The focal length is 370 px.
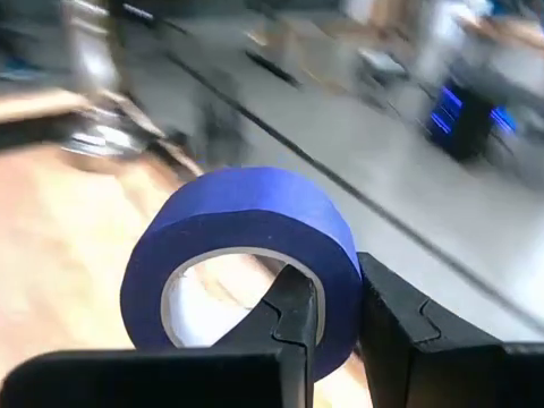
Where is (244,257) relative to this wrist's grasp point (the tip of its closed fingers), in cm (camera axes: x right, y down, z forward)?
(-5.8, 5.9, 42.8)

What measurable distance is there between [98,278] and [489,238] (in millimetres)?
2125

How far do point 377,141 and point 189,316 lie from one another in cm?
279.2

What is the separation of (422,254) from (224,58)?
2680 millimetres

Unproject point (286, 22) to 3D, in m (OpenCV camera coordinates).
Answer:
(0.169, -2.087, 4.195)

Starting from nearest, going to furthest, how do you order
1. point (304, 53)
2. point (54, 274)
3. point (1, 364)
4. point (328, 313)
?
point (328, 313)
point (1, 364)
point (54, 274)
point (304, 53)

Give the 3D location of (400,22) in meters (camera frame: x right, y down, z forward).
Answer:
(1.314, -1.857, 3.628)

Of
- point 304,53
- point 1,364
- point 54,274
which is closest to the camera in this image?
point 1,364

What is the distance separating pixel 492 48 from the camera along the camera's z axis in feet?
8.499

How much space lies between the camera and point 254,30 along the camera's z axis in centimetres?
427.3

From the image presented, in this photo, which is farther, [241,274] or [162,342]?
[241,274]

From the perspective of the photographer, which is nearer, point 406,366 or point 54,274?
point 406,366

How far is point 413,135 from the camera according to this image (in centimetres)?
287.2

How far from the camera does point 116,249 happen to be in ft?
1.701

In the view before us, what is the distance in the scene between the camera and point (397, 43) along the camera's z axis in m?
3.738

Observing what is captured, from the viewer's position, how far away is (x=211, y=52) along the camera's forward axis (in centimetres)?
360.1

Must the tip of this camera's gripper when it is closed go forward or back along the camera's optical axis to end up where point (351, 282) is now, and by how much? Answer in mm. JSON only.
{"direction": "back", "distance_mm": 27}

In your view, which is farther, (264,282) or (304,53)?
(304,53)

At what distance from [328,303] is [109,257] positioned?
0.484 metres

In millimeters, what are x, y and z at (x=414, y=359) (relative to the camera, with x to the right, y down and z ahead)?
(23, 26, 58)

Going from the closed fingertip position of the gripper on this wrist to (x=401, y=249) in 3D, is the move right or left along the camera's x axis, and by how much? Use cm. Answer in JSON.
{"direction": "right", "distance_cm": 65.1}

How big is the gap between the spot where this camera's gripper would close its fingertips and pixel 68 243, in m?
0.504

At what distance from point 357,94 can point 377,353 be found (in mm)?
3505

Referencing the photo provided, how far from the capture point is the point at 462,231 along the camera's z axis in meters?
2.025

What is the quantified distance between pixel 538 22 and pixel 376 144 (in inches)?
56.51

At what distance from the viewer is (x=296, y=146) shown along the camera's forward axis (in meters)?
2.473

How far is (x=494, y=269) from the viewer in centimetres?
182.0
